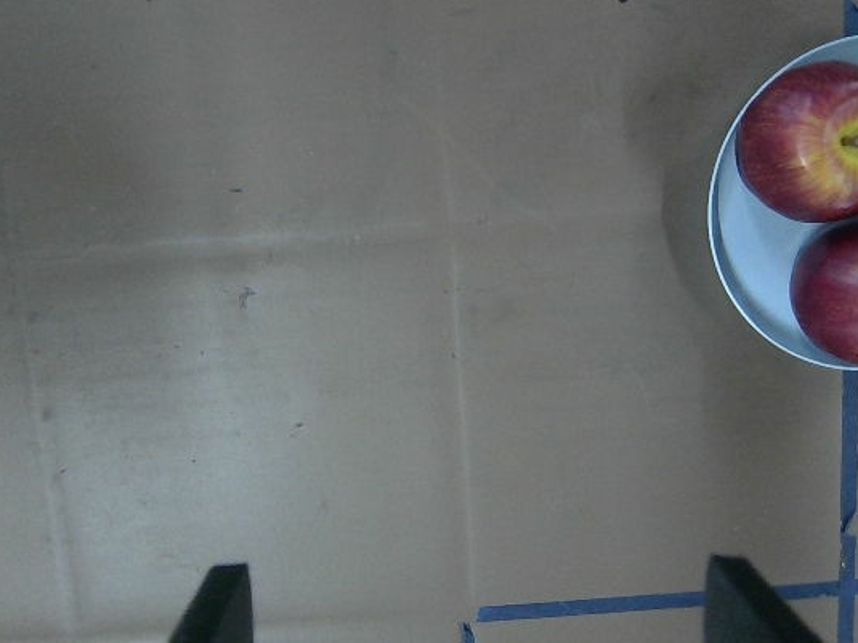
Prompt: Camera-to-plate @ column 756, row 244 range?
Response: 0.421 m.

Prompt: Aligning with the plate. Lateral correction? Vertical correction?
Response: Right by 0.178 m, up by 0.065 m.

